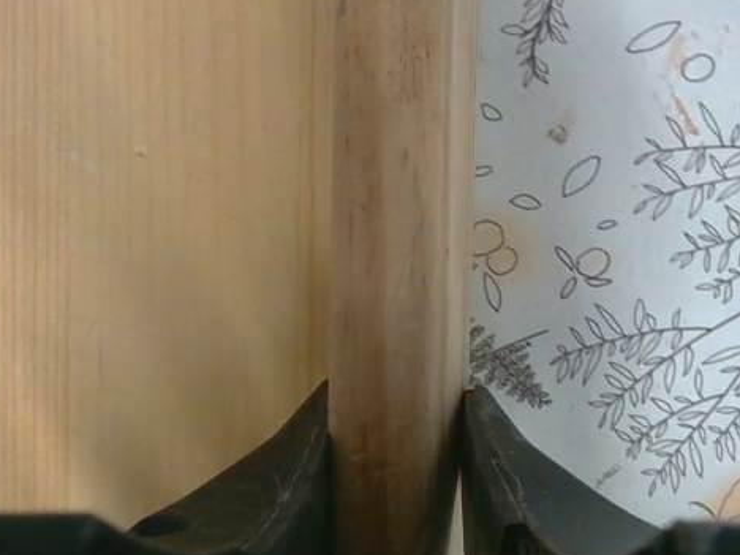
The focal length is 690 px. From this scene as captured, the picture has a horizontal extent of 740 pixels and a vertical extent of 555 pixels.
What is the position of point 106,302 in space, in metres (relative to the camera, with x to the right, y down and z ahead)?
(-0.064, 0.006, 0.169)

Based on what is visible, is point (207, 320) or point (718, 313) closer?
point (718, 313)

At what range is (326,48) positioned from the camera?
0.503 feet

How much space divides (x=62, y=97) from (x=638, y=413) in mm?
153

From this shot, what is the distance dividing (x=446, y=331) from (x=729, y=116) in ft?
0.261

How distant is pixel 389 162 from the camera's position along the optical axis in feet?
0.343

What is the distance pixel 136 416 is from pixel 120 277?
0.034 meters

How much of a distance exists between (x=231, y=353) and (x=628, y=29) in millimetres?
113

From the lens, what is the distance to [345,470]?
10.7 centimetres

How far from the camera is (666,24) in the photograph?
141 millimetres

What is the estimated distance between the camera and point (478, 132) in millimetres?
151

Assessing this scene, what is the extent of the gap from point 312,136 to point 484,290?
0.051 metres

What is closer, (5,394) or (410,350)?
(410,350)

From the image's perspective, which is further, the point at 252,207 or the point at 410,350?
the point at 252,207

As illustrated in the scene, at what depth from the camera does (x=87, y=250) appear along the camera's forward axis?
0.555 feet

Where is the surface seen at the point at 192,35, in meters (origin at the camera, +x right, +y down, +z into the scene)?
(-0.041, -0.055, 0.162)

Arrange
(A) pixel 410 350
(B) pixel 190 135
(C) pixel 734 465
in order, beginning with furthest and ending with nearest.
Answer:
1. (B) pixel 190 135
2. (C) pixel 734 465
3. (A) pixel 410 350

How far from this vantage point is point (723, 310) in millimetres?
139

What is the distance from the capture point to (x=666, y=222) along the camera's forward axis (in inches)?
5.57

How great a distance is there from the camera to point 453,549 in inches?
5.10

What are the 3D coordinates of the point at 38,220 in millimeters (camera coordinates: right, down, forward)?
(-81, -14, 173)

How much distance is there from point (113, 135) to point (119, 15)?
2.8 cm

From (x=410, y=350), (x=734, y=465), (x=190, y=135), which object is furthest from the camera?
(x=190, y=135)
